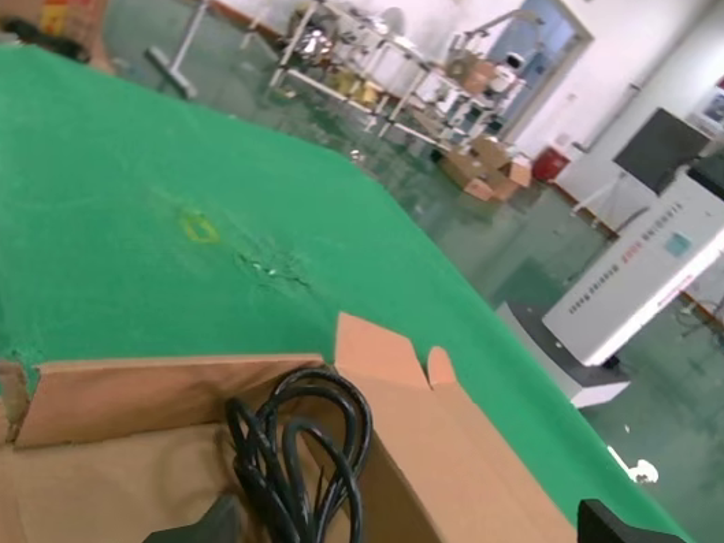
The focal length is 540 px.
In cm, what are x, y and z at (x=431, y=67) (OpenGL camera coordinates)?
(56.0, 163.0, -435.9)

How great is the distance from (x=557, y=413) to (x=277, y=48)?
492.5 centimetres

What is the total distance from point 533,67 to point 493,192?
195.1 centimetres

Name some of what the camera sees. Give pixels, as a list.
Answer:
- cord (304, 445)

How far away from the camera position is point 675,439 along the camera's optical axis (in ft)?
9.90

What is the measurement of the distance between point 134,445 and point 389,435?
153mm

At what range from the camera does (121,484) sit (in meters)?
0.27

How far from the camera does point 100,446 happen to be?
0.899ft

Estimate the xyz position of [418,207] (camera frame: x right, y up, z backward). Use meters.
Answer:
(0.391, 0.445, -3.762)

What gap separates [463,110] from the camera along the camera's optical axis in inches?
203.31

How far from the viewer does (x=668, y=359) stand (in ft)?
13.68

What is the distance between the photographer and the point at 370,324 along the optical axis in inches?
17.12

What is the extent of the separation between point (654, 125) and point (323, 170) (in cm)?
651.9

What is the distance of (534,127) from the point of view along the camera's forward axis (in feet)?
21.21

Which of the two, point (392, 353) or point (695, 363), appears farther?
point (695, 363)

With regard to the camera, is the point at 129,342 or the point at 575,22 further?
the point at 575,22

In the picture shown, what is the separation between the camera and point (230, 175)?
62.0cm

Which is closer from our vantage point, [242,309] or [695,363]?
[242,309]
